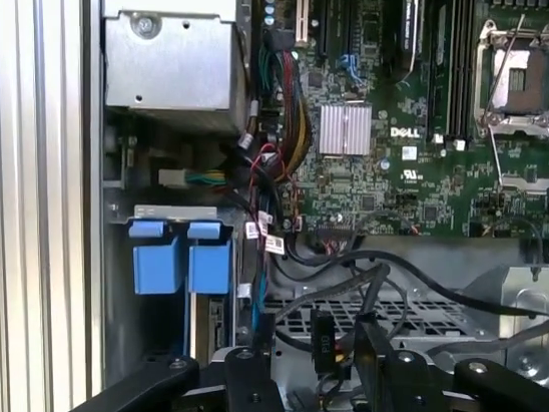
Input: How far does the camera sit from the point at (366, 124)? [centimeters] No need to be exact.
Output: Roughly 34 centimeters from the viewpoint.
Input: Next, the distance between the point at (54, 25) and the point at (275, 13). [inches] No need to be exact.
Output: Approximately 8 inches.
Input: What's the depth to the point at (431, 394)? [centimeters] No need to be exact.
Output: Approximately 9 centimeters.
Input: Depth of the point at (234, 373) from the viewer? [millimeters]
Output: Estimated at 98 millimeters.
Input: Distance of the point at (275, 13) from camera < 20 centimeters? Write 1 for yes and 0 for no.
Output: 0
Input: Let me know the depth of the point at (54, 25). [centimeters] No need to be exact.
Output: It's about 19 centimeters away.
